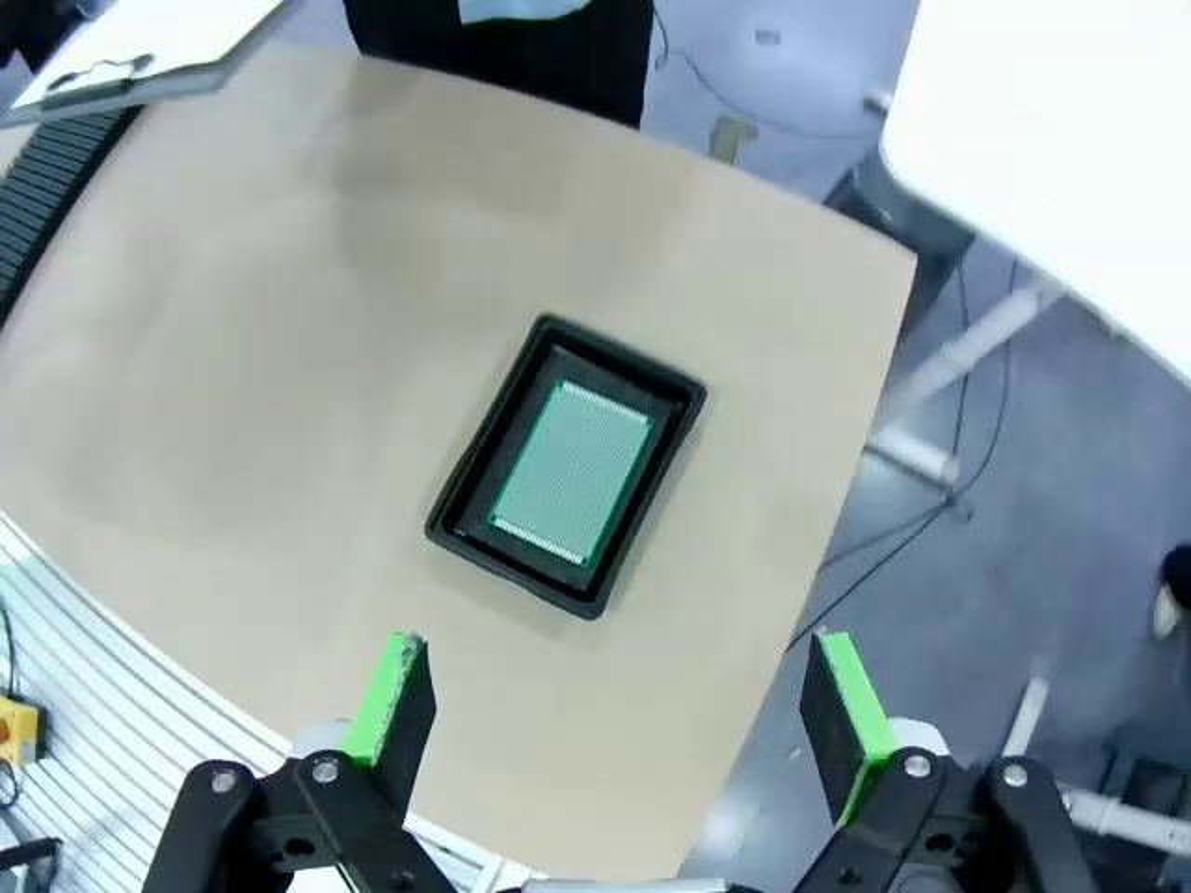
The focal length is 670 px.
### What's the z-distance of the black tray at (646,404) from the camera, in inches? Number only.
19.8

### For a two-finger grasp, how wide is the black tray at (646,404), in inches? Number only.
5.2

